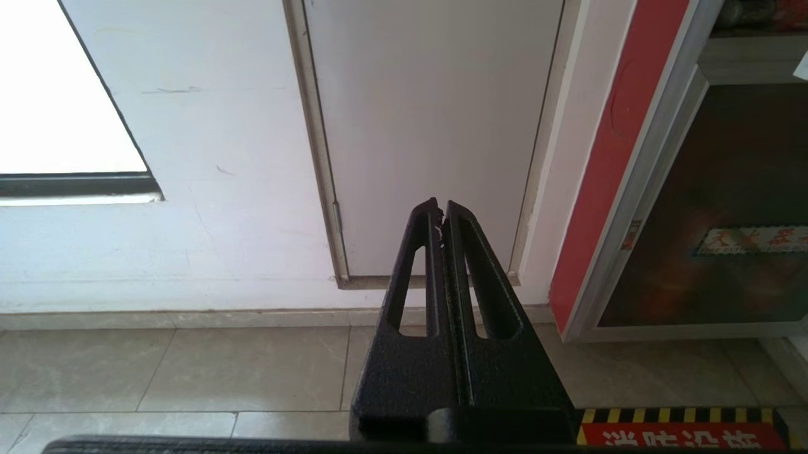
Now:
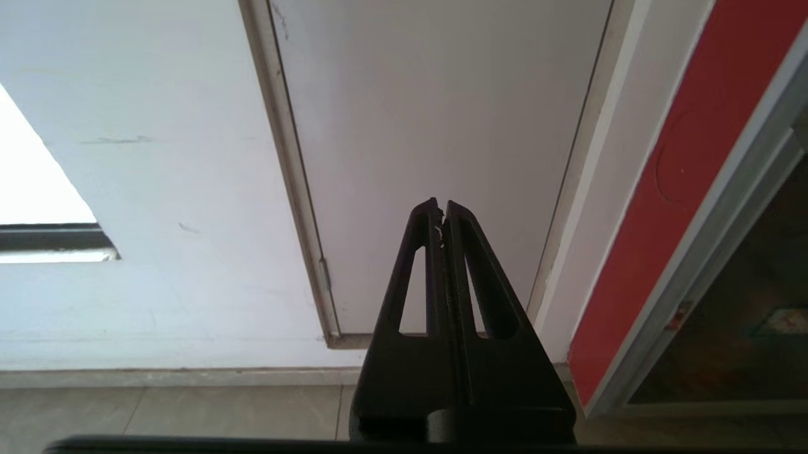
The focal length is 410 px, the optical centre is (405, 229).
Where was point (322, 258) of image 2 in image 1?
[335, 201]
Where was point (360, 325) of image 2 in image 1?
[367, 268]
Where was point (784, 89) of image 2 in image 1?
[687, 32]
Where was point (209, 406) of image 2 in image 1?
[233, 342]
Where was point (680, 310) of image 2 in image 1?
[632, 229]
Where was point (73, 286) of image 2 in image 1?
[121, 227]
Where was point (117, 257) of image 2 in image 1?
[162, 199]
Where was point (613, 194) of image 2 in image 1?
[578, 138]
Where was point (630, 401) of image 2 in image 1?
[599, 323]
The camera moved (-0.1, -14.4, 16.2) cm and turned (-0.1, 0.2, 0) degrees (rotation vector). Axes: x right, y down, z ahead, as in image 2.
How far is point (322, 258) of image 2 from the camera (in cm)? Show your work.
Same point in image 1: (335, 201)
Lens distortion: small
With the camera's turn undone = (335, 201) rotated by (0.1, -0.2, 0) degrees = (334, 200)
Parallax in y = 200 - 258 = -58 px
Pixels from centre = 200 - 229 = -29 px
Depth = (focal length × move down - pixels from centre × move ahead) / parallax = (410 × (-14.4) - (-29) × 16.2) / (-58) = (-5904 - (-469.8)) / (-58) = -5434.2 / (-58) = 93.7 cm
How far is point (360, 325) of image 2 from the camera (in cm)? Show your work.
Same point in image 1: (367, 268)
Lens distortion: small
With the camera's turn undone = (367, 268) rotated by (0.1, -0.2, 0) degrees = (366, 267)
Parallax in y = 267 - 325 = -58 px
Pixels from centre = 267 - 229 = 38 px
Depth = (focal length × move down - pixels from centre × move ahead) / parallax = (410 × (-14.4) - 38 × 16.2) / (-58) = (-5904 - 615.6) / (-58) = -6519.6 / (-58) = 112.4 cm
